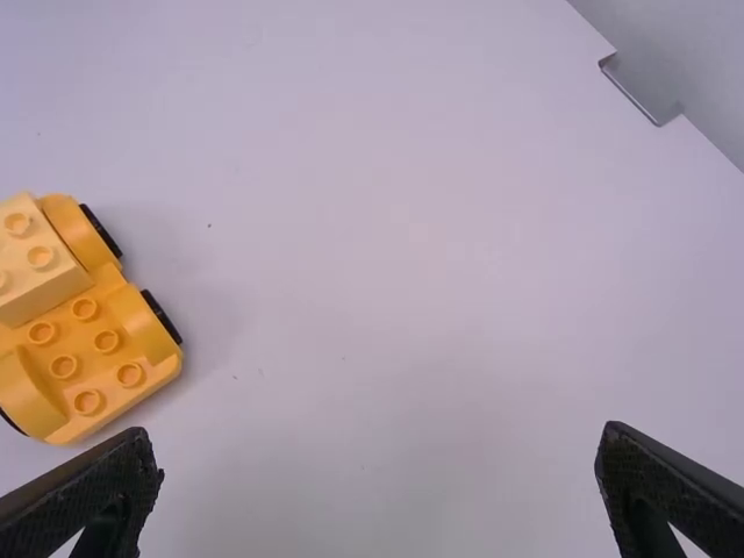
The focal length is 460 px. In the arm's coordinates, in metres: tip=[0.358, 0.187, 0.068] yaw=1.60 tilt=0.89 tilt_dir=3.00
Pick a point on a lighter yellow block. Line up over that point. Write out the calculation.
Lighter yellow block: at (34, 265)
Spot straight below the gripper: (325, 470)
Offset right in the image ≈ -0.107 m
Offset up in the image ≈ 0.063 m
Image right, in the arm's axes = (cos(yaw), sin(yaw)) = (cos(1.60), sin(1.60)) = (-0.029, 1.000)
Image up, in the arm's axes = (-sin(yaw), cos(yaw)) = (-1.000, -0.029)
Move = offset right × image right + offset up × image up = -0.107 × (-0.029, 1.000) + 0.063 × (-1.000, -0.029) = (-0.060, -0.109) m
Goal = tip + move = (0.358, 0.187) + (-0.060, -0.109) = (0.298, 0.078) m
Distance to move = √((-0.060)² + (-0.109)²) = 0.124 m
Lined up already (within 0.02 m)? 0.124 ≥ 0.02, so no
